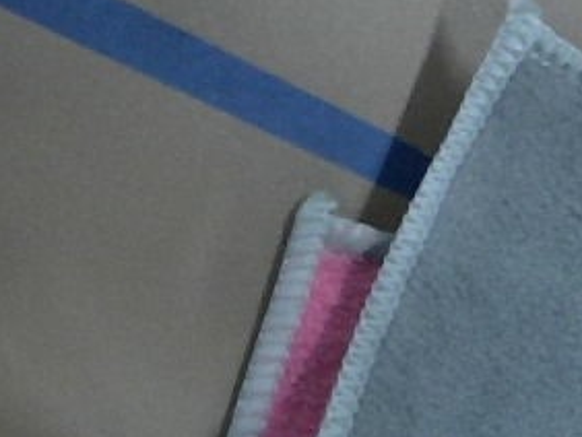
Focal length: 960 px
So how far away from us is pixel <442, 275> in this picture? Roughly is fine.
7 in
quick q: pixel <570, 429> under 20 in from the cam?
yes
Between pixel <442, 275> and pixel <570, 429>, how far is it? Roughly is fine.
2 in
Work out how far pixel <234, 194> is from the camera's viewpoint. Roughly is fine.
7 in
Estimate depth: pixel <145, 291>. Roughly is fine.
7 in
In this image, is pixel <438, 118> over 3.1 in away from the camera?
yes
Can you tell how far pixel <162, 48> is from the camera? Roughly is fine.
7 in
